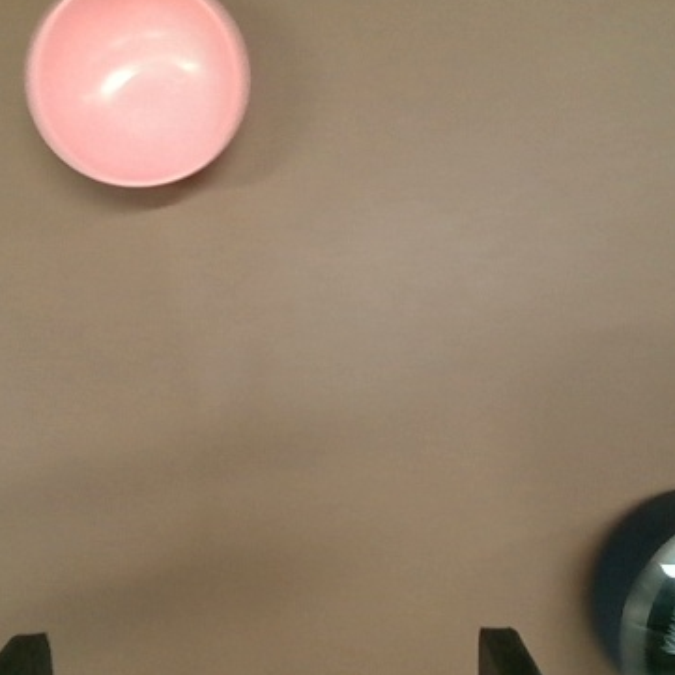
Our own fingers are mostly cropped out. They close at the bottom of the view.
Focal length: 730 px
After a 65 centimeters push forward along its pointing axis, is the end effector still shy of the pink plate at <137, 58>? no
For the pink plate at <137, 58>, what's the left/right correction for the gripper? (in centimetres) The left/right gap between the gripper fingers and the pink plate at <137, 58> measures 10.8 centimeters to the left.
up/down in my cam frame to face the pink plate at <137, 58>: The gripper, to aim squarely at the pink plate at <137, 58>, must move in the image up.
